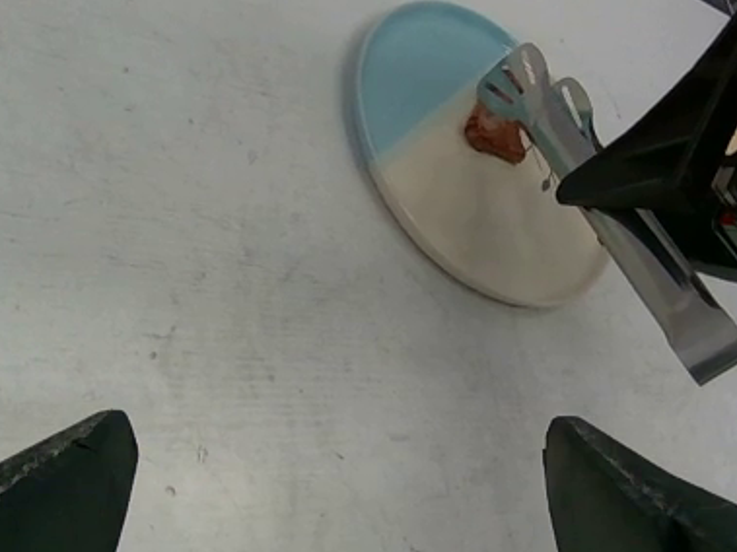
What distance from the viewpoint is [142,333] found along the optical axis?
0.31 metres

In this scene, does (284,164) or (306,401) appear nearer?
(306,401)

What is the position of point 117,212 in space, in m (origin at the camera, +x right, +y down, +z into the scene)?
(-0.107, -0.026, 0.327)

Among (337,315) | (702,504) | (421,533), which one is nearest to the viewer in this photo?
(702,504)

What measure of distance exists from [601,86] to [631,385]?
25.4cm

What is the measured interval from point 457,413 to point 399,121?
16.9 cm

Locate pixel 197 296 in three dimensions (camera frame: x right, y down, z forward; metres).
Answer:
(-0.075, 0.009, 0.333)

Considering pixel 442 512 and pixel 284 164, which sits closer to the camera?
pixel 442 512

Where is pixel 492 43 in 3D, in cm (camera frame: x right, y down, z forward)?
(8.4, -15.5, 53.0)

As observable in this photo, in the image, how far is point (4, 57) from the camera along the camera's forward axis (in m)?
0.33

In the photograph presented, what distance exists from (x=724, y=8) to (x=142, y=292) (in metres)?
0.76

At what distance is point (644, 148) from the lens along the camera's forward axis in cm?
33.9

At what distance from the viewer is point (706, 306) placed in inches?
12.94

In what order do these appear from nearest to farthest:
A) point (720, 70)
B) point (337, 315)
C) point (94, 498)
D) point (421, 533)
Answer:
point (94, 498) < point (720, 70) < point (421, 533) < point (337, 315)

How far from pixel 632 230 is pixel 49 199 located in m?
0.25

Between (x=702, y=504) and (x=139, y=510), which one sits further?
(x=139, y=510)

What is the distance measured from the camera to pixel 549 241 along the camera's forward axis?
0.48m

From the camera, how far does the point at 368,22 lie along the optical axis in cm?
47.6

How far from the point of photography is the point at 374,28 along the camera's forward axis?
457mm

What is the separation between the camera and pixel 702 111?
310mm

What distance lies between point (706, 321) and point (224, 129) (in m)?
0.24

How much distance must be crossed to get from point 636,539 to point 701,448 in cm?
45.6

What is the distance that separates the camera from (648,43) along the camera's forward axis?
69.4 cm
